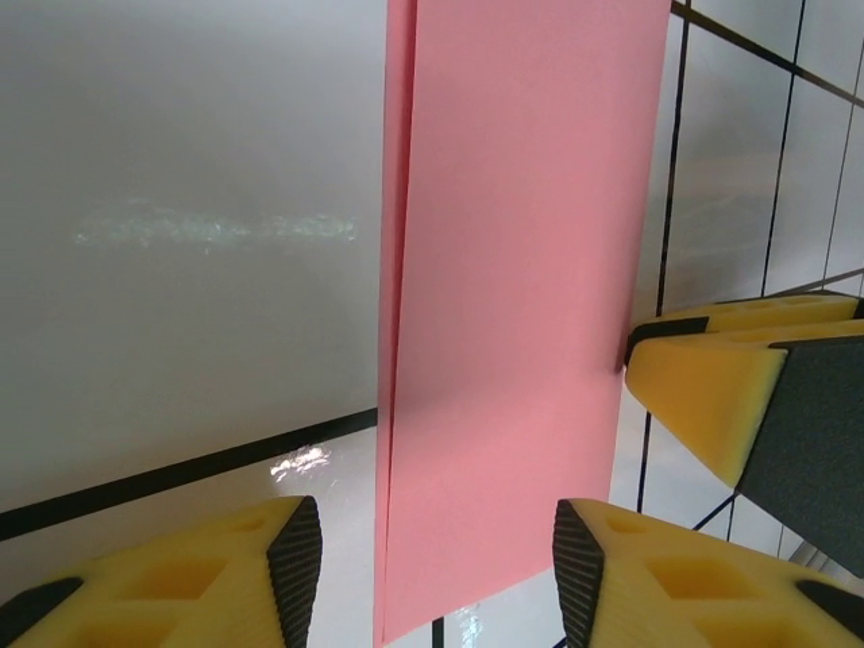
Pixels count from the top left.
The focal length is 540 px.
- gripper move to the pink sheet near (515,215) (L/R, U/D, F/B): 0.7 inches to the right / 1.6 inches up / 2.2 inches forward
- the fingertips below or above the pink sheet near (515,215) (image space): below
